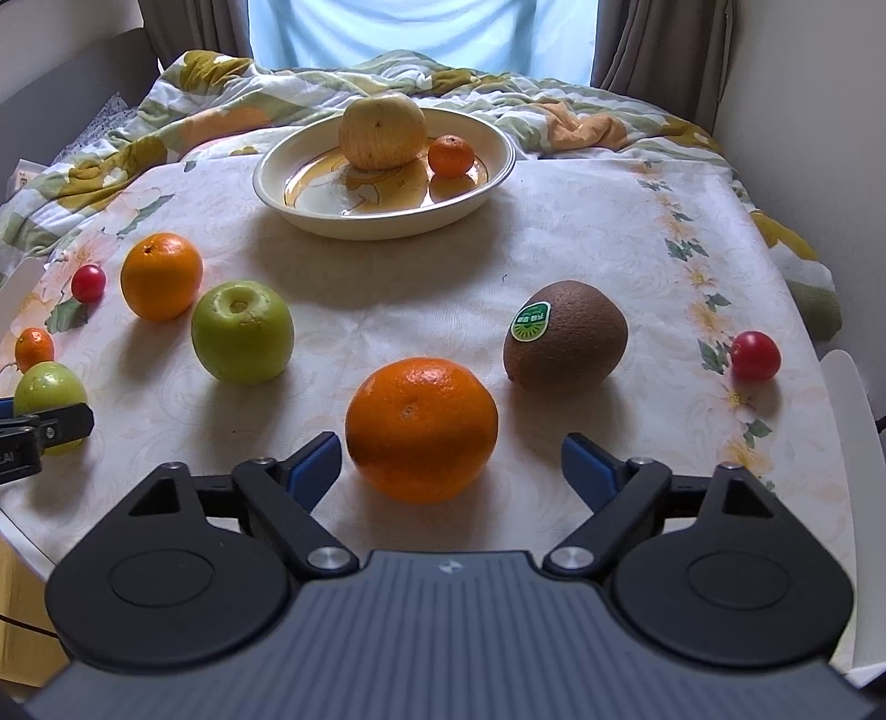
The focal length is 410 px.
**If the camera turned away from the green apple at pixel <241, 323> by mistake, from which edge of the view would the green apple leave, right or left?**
left

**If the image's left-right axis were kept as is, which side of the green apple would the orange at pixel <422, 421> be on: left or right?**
right

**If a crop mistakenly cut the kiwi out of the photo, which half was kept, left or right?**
left

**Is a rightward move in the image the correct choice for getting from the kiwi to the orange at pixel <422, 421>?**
no

